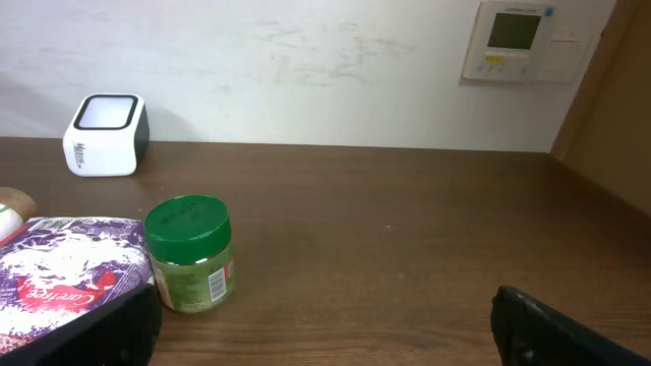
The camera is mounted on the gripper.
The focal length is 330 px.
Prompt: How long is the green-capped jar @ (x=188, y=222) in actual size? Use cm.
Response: 9.9

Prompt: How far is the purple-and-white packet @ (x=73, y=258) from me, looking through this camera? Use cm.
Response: 25.0

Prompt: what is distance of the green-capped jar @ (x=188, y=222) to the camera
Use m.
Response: 0.265

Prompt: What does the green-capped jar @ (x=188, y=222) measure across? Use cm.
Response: 6.1

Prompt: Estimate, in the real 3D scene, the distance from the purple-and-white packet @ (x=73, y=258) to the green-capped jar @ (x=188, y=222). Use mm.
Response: 88

